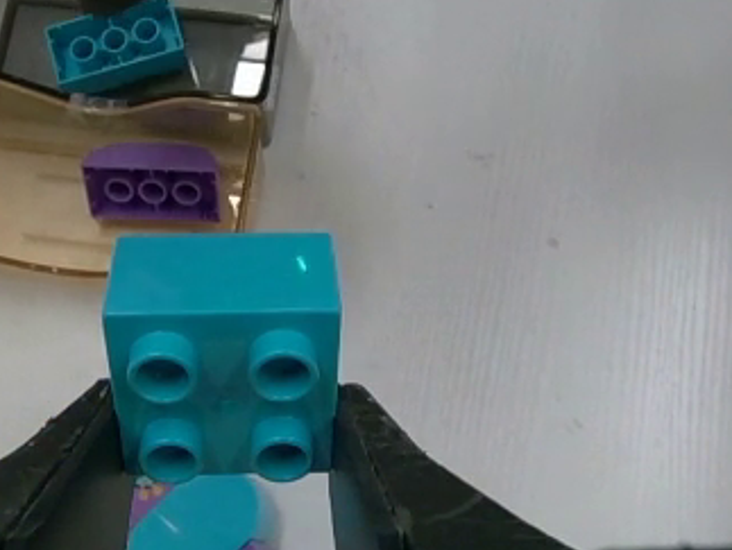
The teal two-by-two brick at pixel [220, 363] lies at roughly 11.8 cm from the camera.
Of the spot at pixel [121, 370] and the spot at pixel [610, 148], nearest the camera position is the spot at pixel [121, 370].
The spot at pixel [107, 161] lies at roughly 39.4 cm from the camera.
